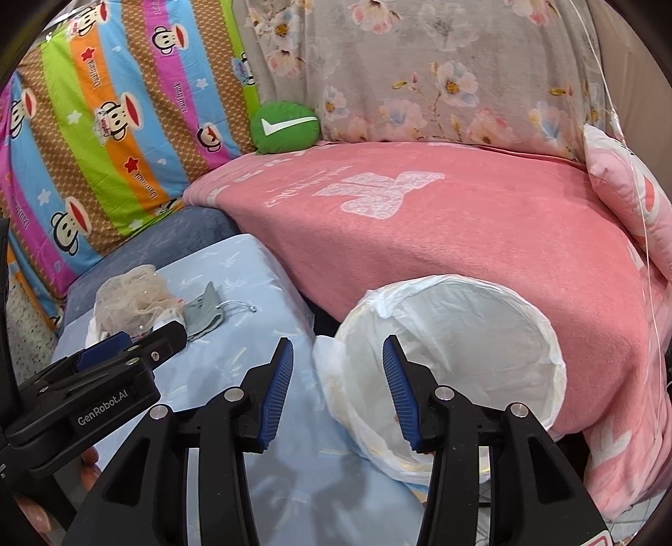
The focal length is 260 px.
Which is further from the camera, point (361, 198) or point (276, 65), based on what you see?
point (276, 65)

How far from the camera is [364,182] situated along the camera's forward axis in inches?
22.25

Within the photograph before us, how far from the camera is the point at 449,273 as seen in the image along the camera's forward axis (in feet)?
1.080

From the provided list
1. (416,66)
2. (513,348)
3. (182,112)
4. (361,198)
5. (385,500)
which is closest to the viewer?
(385,500)

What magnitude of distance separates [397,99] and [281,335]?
950 mm

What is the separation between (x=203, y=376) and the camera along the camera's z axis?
0.889 feet

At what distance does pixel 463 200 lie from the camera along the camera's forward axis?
0.428 m

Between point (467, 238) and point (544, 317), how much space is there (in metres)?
0.158

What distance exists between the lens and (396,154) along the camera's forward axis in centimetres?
72.5

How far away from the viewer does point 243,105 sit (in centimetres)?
101.6

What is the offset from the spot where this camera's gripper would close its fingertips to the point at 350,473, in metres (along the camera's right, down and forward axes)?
(0.009, 0.119, 0.042)

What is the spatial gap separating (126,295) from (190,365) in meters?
0.142

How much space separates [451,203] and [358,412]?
38.1 centimetres

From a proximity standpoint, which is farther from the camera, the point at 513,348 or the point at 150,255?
the point at 150,255

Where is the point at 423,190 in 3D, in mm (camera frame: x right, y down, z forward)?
(172, -186, 484)

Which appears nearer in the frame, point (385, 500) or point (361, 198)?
point (385, 500)

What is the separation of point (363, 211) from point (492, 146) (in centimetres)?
65.8

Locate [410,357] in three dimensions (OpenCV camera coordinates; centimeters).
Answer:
(11.4, 11.6, 38.3)

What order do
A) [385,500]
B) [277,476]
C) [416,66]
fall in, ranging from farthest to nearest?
1. [416,66]
2. [277,476]
3. [385,500]

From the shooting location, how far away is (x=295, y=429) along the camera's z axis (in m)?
0.211

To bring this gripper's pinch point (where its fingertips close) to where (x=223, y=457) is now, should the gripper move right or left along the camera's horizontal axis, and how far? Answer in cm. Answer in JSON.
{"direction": "left", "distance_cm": 3.1}

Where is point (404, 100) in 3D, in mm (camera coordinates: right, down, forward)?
(251, -684, 781)

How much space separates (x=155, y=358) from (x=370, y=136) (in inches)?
46.19

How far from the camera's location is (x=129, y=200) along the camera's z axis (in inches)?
30.04

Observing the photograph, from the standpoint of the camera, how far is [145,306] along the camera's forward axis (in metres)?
0.293

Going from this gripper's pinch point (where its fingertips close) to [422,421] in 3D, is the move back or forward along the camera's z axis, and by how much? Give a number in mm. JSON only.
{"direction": "back", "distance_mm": 61}

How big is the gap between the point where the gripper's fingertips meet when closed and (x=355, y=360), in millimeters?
171
